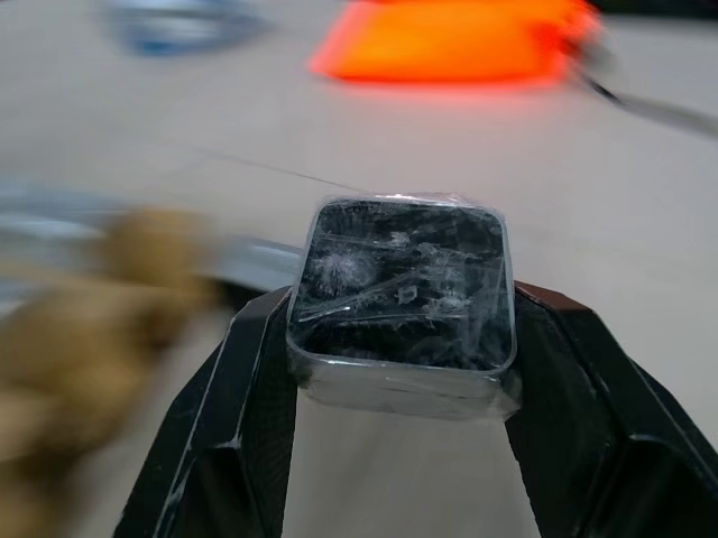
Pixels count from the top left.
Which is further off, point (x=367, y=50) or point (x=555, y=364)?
point (x=367, y=50)

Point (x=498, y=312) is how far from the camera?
approx. 7.7 cm

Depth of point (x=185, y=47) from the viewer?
approx. 39.0 cm

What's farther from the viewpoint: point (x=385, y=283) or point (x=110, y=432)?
point (x=110, y=432)

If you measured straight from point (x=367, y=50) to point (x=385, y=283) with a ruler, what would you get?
approx. 28.9 cm

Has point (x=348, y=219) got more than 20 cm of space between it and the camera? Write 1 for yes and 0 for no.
0

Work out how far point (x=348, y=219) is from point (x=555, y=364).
approx. 5.0 cm

